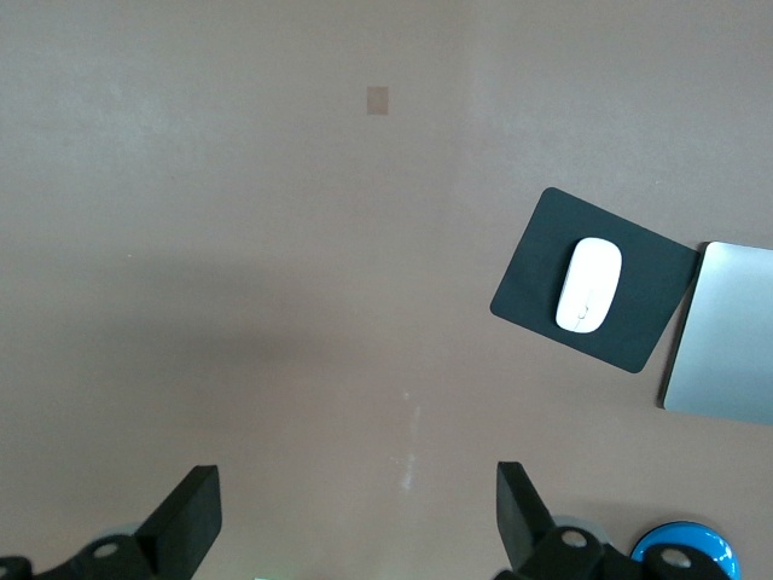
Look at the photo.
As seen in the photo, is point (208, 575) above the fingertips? no
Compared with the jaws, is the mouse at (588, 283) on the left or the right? right
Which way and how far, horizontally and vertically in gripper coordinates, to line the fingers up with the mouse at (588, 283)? 23.5 cm right, 4.3 cm up
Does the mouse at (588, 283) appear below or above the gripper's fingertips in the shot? above
